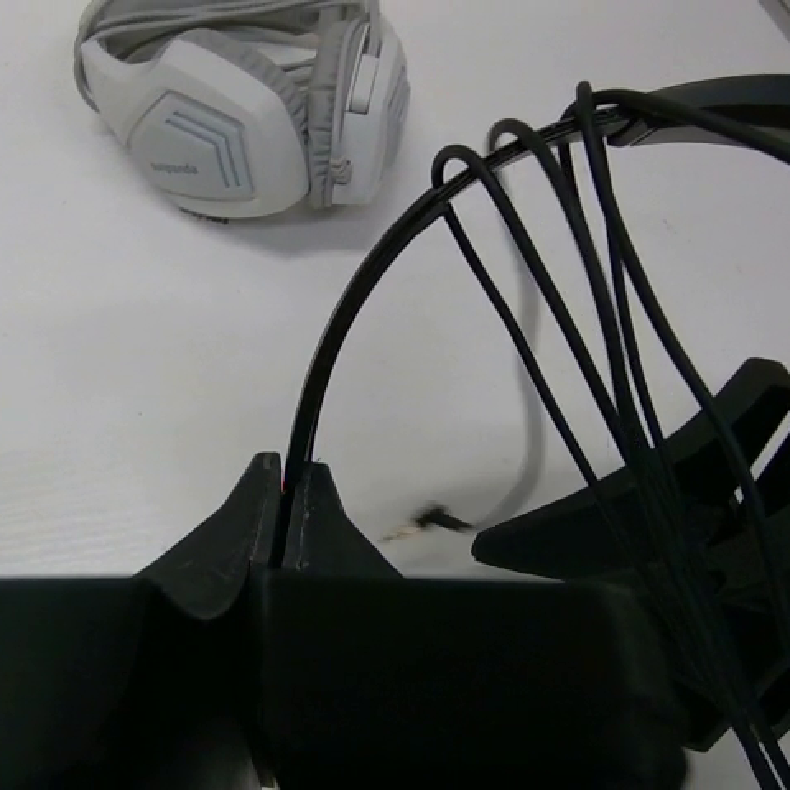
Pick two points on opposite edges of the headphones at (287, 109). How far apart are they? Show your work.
Real size ≈ 17.4 cm
Edge pixels: (96, 109), (405, 109)
Size in pixels = 405 - 96 = 309 px
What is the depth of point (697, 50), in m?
0.552
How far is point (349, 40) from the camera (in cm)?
33.5
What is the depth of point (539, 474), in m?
0.353
